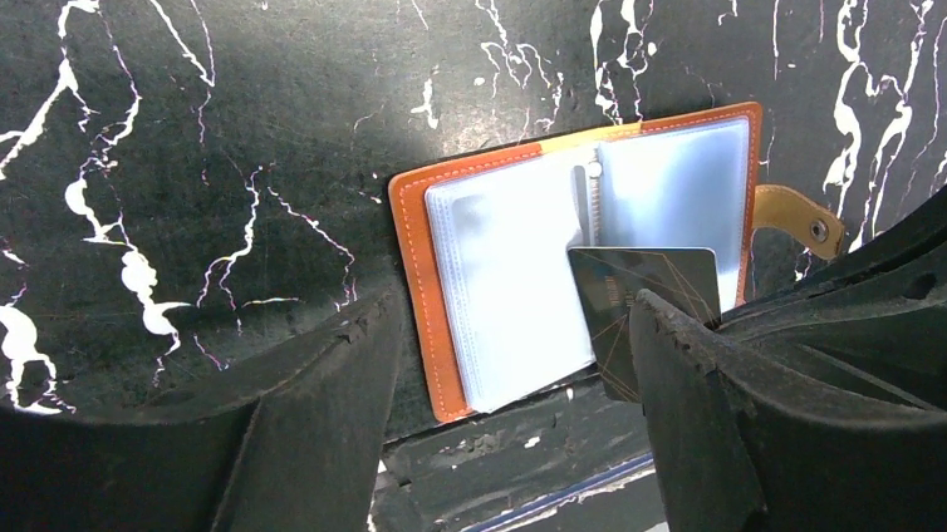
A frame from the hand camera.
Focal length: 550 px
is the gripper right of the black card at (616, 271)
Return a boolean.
False
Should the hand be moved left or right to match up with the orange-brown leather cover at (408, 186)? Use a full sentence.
Horizontally, the orange-brown leather cover at (408, 186) is offset from the gripper to the left.
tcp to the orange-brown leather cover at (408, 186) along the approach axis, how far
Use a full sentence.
The gripper's remaining advance to be level with the orange-brown leather cover at (408, 186) is 4.5cm.
